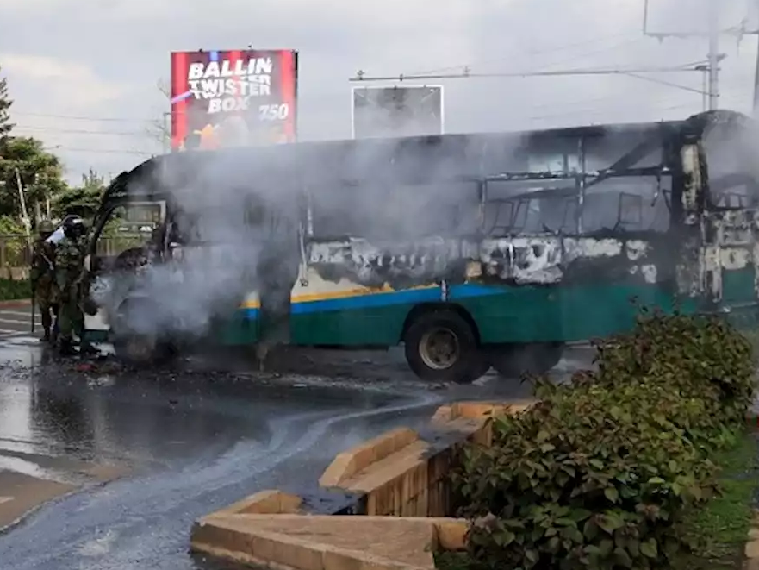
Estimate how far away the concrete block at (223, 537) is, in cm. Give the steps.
Endpoints: (190, 535), (248, 537)
Physical size ≈ 29.3 cm
Size in the image = √((248 − 190)² + (537 − 535)²) = 58 px
Focal length ≈ 1150 px
Distance from the camera = focal length × physical size ÷ size in the image = 1150 × 29.3 ÷ 58 = 580.9 cm
